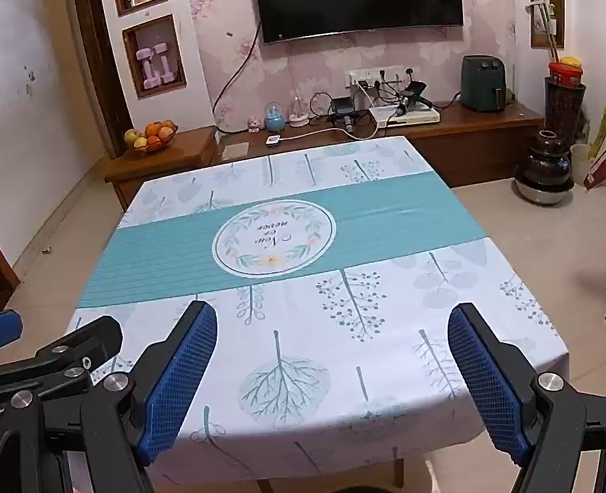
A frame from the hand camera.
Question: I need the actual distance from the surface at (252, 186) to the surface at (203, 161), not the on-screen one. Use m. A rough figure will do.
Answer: Just about 0.99 m.

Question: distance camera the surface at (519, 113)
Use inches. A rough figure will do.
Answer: Roughly 74 in from the viewpoint.

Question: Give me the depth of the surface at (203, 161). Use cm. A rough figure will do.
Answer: The depth is 173 cm.

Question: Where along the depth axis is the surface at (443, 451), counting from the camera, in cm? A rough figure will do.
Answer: About 92 cm.

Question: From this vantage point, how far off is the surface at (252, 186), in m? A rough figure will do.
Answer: Estimated at 0.86 m.

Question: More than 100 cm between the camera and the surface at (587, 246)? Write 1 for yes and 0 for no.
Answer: 1

